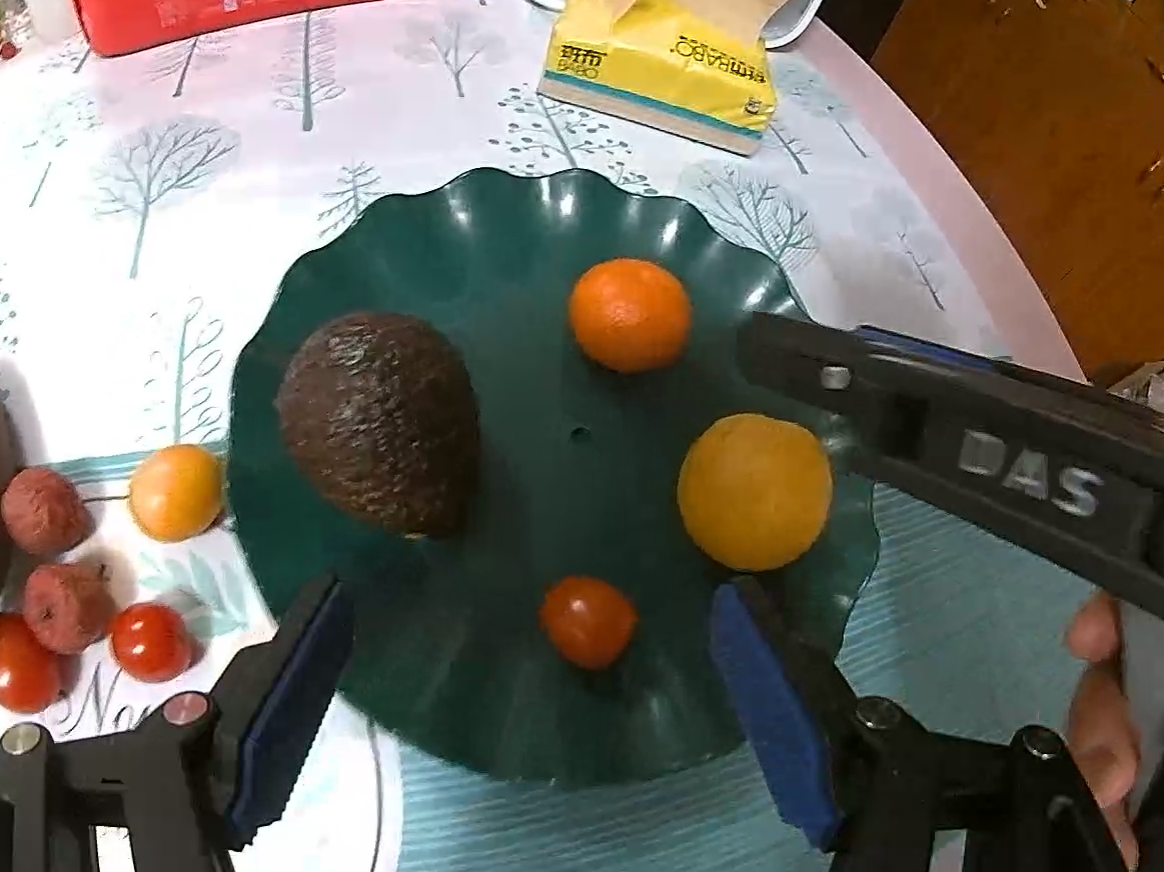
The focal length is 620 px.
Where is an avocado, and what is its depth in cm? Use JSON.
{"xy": [383, 436], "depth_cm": 16.4}
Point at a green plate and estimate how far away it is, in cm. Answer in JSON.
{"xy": [489, 233], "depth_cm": 25.1}
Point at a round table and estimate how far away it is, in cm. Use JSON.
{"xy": [348, 81], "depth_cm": 31.4}
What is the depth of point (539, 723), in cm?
16.8
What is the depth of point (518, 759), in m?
0.157
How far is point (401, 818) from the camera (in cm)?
16.4
